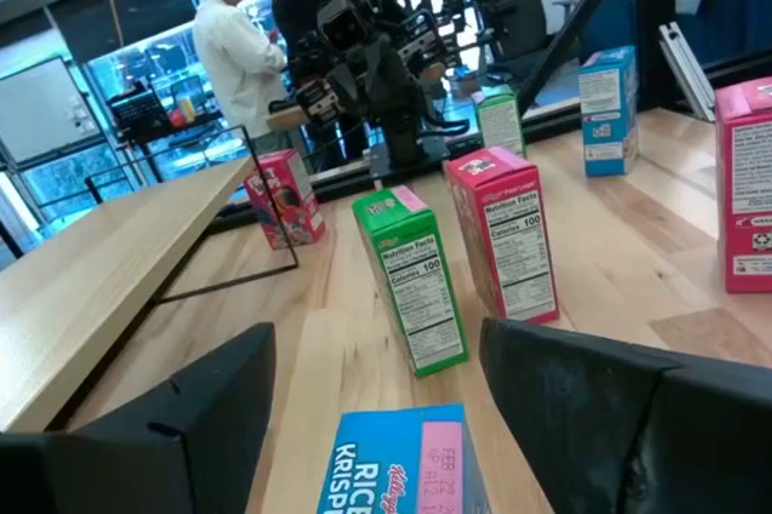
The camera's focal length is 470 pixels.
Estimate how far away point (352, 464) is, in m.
0.143
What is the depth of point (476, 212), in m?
0.314
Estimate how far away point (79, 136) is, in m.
4.370
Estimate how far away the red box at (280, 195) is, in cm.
62.2
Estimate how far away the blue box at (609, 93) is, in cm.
50.8
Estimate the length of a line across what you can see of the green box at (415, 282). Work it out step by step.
Real size ≈ 13.6 cm
Edge pixels: (387, 190), (442, 367)
Size in pixels = √((442 − 387)² + (367 − 190)²) = 185 px
